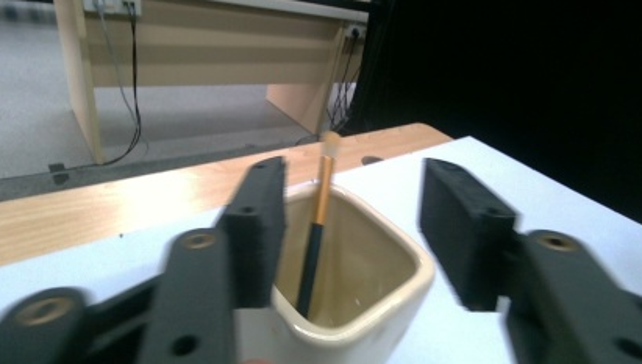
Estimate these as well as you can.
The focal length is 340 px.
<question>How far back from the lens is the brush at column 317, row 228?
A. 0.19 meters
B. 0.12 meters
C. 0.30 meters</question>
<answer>A</answer>
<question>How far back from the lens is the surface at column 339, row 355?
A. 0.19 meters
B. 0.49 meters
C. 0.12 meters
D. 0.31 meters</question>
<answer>C</answer>
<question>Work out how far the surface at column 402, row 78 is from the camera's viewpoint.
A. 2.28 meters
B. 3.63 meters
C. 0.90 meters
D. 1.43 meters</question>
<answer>D</answer>
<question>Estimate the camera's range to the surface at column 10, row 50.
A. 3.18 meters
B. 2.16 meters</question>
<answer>B</answer>
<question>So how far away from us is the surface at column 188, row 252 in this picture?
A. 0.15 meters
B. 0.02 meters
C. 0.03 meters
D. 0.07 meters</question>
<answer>D</answer>
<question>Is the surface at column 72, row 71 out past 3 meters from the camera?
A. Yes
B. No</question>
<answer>B</answer>
